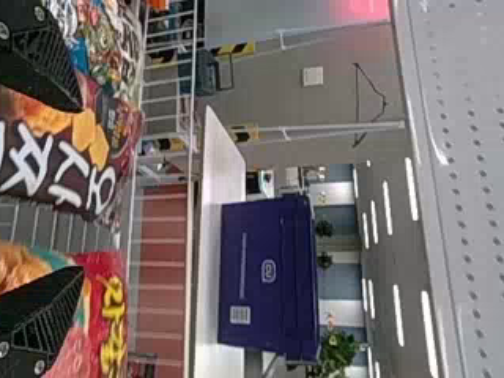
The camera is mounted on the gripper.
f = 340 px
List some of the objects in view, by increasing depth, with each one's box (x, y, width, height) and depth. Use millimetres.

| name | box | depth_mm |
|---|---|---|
| red snack bag | [74, 254, 54, 122] | 326 |
| dark blue box | [217, 195, 103, 167] | 1133 |

